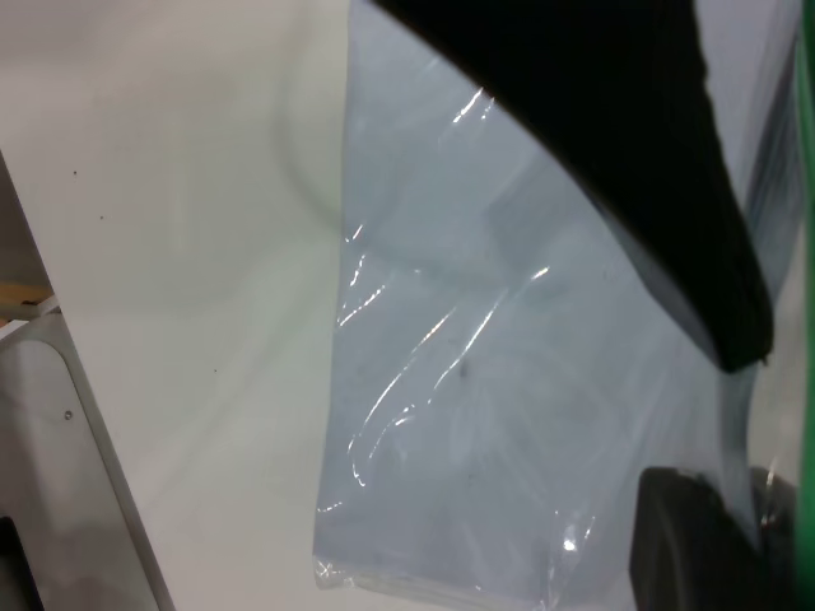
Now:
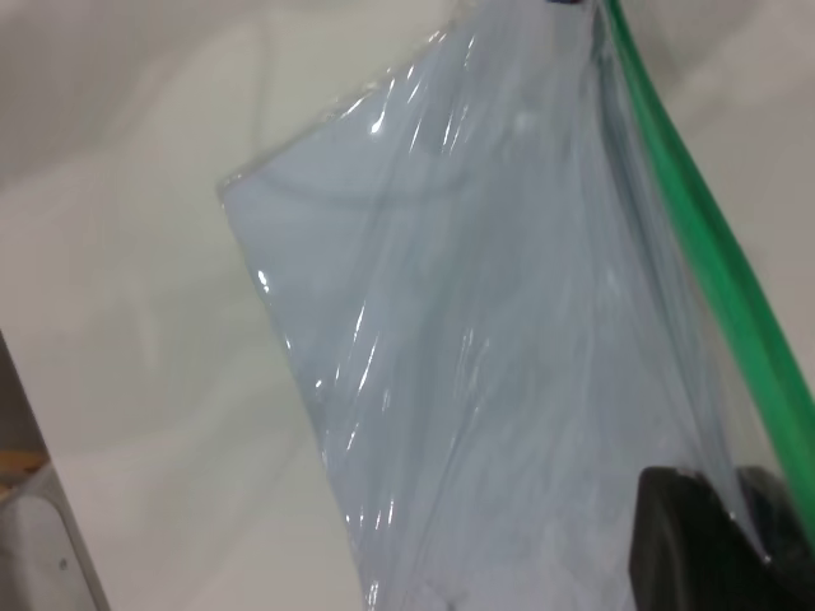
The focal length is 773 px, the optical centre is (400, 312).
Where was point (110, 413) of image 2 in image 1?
[135, 275]
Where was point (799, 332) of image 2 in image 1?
out of view
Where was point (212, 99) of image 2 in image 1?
out of view
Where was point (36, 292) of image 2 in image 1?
[47, 120]
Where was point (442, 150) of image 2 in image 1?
out of view
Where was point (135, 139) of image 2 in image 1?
out of view
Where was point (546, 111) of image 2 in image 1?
out of view
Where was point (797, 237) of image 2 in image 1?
out of view
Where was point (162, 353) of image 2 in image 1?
[199, 211]
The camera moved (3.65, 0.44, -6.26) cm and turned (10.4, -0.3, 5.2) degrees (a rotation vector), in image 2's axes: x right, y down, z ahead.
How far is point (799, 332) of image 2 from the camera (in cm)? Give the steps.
Match in image 1: out of view, so can't triangulate
Depth: about 28.4 cm
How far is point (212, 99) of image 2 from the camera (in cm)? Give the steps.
Match in image 1: out of view, so can't triangulate
Depth: about 41.4 cm
